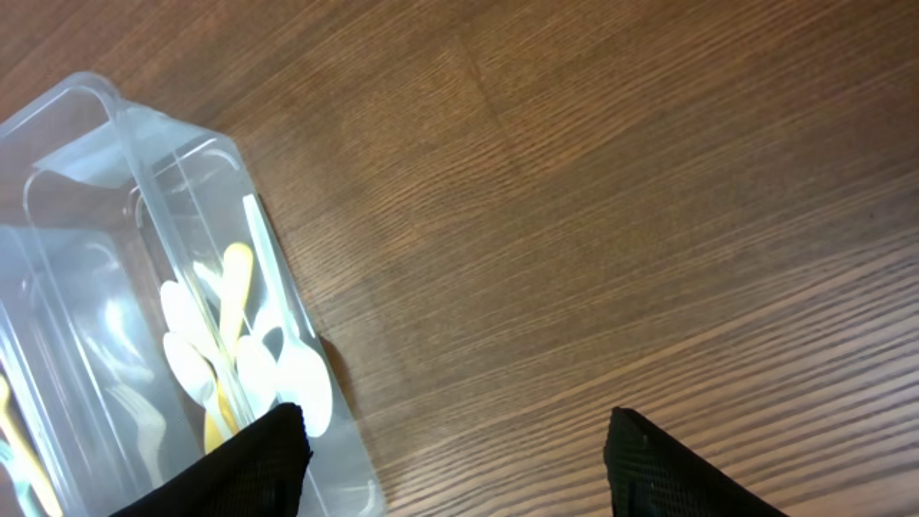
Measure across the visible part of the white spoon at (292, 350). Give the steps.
True size ~ 16.8 cm
Edges: (243, 201), (321, 435)
Size in the image = sqrt((321 - 243)**2 + (435 - 201)**2) = 247 px
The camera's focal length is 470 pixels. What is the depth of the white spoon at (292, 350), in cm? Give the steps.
Depth = focal length * true size / size in the image = 470 * 16.8 / 247 = 32.0 cm
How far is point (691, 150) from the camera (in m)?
0.254
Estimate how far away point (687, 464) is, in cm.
6.8
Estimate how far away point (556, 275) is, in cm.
27.6
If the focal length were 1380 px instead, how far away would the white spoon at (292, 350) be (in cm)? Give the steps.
Depth = focal length * true size / size in the image = 1380 * 16.8 / 247 = 93.9 cm
